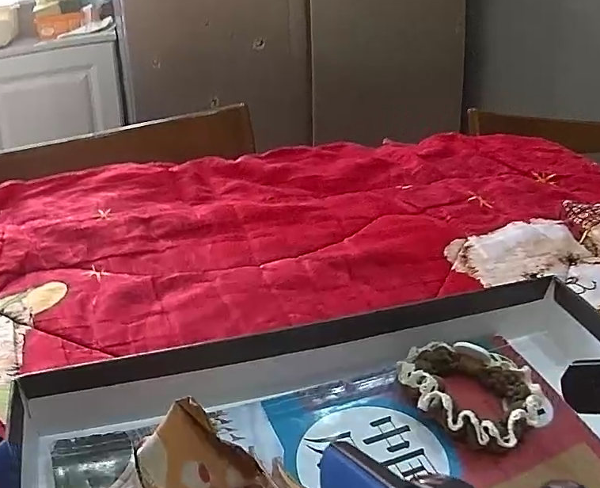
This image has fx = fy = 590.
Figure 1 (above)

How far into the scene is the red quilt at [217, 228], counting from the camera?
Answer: 0.474m.
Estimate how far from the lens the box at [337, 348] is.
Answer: 0.306m.
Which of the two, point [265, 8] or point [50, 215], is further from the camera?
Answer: Point [265, 8].
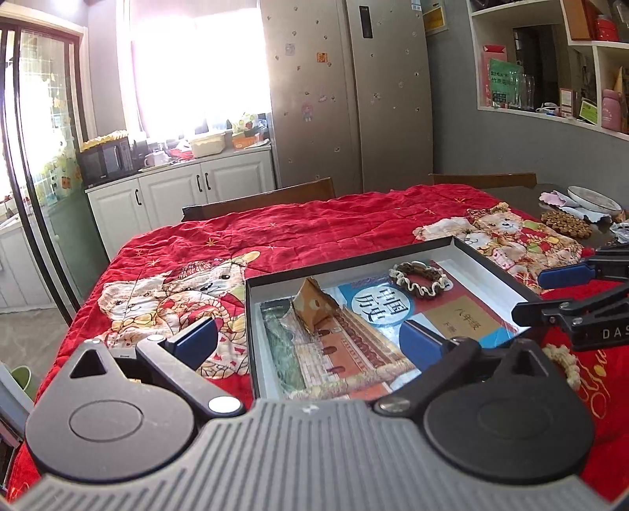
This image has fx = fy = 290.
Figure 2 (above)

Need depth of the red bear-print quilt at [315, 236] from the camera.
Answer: 0.552m.
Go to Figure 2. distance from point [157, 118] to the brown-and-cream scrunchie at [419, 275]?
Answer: 2.306m.
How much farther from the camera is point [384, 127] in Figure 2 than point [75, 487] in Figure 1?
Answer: 1.231m.
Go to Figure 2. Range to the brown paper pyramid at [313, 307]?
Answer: 0.312m.
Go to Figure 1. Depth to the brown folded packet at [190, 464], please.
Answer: 0.208m.
